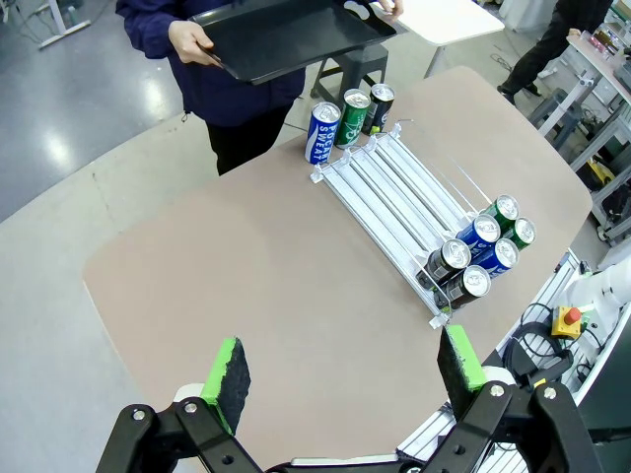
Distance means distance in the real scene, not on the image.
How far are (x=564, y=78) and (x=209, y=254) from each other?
3.905 meters

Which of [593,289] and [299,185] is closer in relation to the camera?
[299,185]

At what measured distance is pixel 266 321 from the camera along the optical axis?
580 mm

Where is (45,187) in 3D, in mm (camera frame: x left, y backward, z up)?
(1439, -1512, 284)

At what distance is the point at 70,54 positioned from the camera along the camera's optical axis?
6.364 ft

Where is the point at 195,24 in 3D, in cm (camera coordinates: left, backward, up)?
(22.9, -57.2, 41.6)

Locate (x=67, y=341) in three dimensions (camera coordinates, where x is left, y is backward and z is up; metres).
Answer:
(1.068, -1.238, -0.434)

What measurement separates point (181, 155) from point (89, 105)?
31.52 inches

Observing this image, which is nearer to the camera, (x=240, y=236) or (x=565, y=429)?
(x=565, y=429)

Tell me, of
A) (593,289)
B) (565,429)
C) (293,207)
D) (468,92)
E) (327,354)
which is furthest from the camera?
(468,92)

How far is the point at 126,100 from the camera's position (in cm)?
180.8

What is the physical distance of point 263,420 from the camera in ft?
1.689

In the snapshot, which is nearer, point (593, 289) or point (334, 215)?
point (334, 215)

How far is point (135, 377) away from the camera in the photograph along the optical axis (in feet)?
1.668

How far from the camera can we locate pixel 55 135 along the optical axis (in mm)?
1647

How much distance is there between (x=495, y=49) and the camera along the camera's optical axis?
8.728ft

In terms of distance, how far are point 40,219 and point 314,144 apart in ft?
5.214

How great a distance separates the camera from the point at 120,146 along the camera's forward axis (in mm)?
1667

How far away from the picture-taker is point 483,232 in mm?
545

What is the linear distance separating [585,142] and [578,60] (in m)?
1.396

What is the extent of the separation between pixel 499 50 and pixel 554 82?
2.178ft

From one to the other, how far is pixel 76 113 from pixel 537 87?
3595 millimetres

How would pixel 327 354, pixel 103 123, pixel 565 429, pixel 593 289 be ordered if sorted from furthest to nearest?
1. pixel 103 123
2. pixel 593 289
3. pixel 327 354
4. pixel 565 429
